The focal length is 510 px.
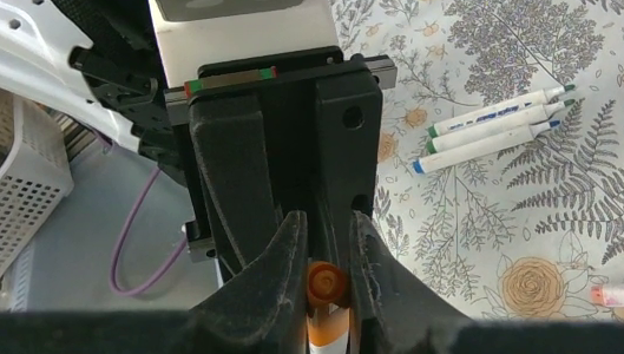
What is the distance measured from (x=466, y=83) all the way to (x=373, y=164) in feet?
0.917

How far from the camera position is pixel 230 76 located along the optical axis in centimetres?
16.6

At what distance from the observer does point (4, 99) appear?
2.402 ft

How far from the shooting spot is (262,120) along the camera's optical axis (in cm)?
15.4

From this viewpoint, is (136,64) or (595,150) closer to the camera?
(136,64)

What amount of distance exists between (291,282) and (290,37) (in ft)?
0.332

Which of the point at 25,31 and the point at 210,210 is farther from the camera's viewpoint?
the point at 25,31

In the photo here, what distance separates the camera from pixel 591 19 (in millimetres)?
373

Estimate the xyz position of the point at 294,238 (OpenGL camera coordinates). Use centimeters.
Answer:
(-0.4, -1.4, -11.9)

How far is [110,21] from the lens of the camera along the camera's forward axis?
214 mm

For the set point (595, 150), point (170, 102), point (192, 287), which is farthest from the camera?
point (192, 287)

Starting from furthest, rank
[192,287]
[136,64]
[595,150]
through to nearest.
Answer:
[192,287], [595,150], [136,64]

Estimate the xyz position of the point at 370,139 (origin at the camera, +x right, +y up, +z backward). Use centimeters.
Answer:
(2.0, 1.2, -16.8)

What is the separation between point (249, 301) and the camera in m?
0.083

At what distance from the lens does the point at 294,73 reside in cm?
16.6

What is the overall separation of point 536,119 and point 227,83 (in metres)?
0.273

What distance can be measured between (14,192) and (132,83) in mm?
515

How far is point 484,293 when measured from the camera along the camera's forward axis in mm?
340

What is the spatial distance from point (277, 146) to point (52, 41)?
18.2 cm

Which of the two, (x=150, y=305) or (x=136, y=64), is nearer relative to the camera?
(x=136, y=64)

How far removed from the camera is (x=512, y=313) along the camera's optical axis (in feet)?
1.061

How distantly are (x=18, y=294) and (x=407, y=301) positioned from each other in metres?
0.785

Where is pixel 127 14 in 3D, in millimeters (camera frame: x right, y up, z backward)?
(-75, 66, -209)
